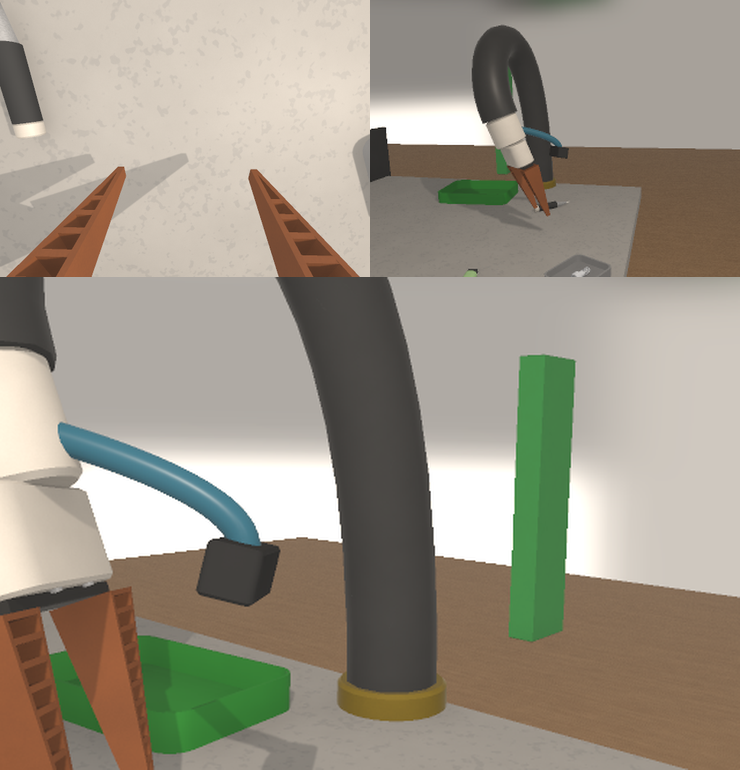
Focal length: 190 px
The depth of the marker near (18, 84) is twelve centimetres.
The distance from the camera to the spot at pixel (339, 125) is sixteen centimetres.
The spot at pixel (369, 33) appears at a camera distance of fifteen centimetres.
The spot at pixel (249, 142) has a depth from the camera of sixteen centimetres.
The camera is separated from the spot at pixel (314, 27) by fourteen centimetres.
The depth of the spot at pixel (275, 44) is fourteen centimetres.
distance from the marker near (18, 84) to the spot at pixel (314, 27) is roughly twenty-one centimetres
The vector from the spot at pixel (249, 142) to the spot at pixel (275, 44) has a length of eight centimetres.
